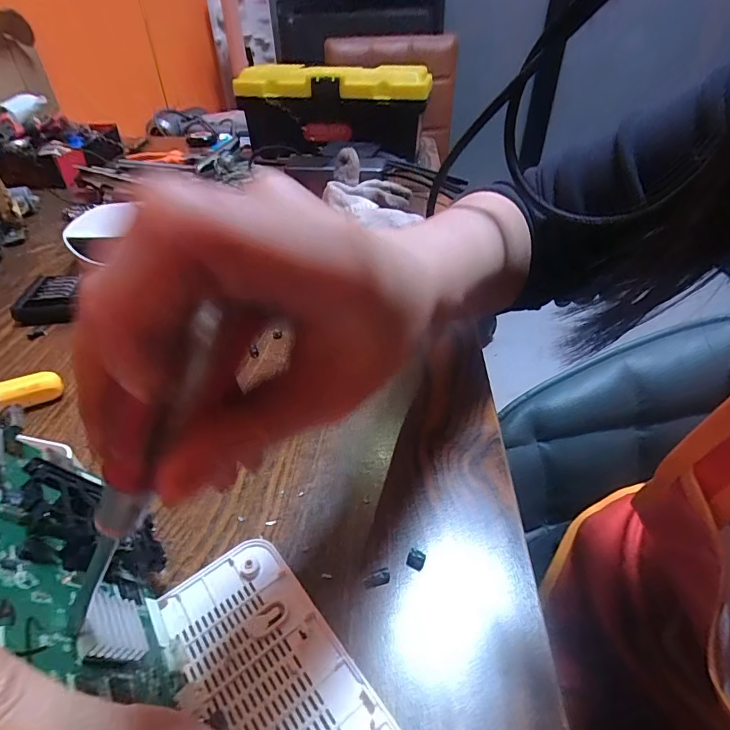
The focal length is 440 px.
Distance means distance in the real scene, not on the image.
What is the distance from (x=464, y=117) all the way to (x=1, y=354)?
1.396 m

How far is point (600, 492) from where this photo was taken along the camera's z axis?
55.5 cm

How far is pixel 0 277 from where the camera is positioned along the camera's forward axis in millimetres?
451

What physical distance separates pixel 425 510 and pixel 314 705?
10.4 centimetres

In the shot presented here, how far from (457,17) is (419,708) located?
1435 mm

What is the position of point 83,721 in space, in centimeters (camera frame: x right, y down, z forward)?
(-6.7, 8.5, 10.5)

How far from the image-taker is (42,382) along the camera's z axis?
0.303 metres

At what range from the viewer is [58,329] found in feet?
1.239

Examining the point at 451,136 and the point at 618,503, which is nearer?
the point at 618,503

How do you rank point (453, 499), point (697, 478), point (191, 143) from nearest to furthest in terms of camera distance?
point (697, 478), point (453, 499), point (191, 143)

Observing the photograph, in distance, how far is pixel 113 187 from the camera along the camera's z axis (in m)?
0.585

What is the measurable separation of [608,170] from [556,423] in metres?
0.359

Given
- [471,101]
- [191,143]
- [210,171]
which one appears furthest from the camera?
[471,101]

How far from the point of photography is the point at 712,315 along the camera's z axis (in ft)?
1.777

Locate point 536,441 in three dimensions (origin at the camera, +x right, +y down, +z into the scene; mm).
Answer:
(211, 94, 544)

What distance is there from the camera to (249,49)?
1.282 meters

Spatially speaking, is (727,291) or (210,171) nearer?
(727,291)

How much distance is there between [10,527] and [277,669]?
118 millimetres

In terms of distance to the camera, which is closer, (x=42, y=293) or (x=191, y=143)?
(x=42, y=293)

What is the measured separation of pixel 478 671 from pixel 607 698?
202 mm

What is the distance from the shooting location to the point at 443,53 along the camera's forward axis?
112.4 cm

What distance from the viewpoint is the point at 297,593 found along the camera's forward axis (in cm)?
20.6

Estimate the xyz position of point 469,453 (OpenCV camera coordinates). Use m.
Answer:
(0.065, 0.055, 0.276)
